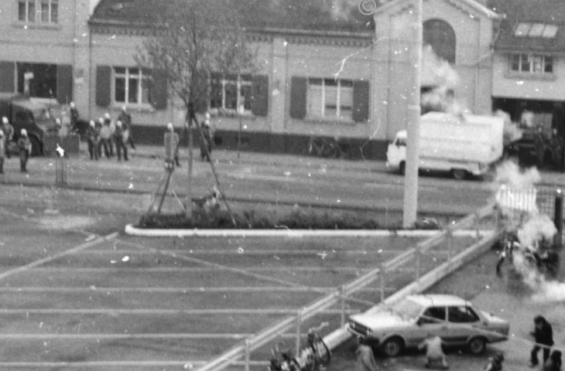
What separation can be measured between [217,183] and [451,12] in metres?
16.7

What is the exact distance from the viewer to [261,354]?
32277 mm

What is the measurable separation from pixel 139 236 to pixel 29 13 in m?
24.4

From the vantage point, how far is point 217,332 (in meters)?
34.2

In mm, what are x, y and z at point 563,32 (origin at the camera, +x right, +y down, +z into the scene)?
(9564, -5244, 60124)

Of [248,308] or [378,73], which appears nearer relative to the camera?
[248,308]

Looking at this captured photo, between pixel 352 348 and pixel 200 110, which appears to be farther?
pixel 200 110

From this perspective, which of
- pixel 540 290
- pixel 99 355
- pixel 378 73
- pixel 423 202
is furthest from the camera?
pixel 378 73

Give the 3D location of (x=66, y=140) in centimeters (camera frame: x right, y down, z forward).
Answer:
(-721, -151, 6047)

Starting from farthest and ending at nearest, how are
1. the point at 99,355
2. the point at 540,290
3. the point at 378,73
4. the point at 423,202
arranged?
the point at 378,73
the point at 423,202
the point at 540,290
the point at 99,355

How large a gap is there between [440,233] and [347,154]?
60.1 ft

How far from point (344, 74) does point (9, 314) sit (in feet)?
96.2

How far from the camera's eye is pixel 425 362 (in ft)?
107

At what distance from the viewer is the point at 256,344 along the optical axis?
106 ft

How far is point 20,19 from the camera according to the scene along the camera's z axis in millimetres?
67284

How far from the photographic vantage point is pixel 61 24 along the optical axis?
66.7 meters

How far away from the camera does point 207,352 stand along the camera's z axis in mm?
32553

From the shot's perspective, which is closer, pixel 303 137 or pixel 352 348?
pixel 352 348

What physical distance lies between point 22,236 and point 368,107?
21121 millimetres

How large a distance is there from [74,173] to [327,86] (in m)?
11.6

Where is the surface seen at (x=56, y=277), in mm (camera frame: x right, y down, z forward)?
(-4862, 2005, 39063)

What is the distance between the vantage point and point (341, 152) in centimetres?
6243

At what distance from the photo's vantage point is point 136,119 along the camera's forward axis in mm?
65709
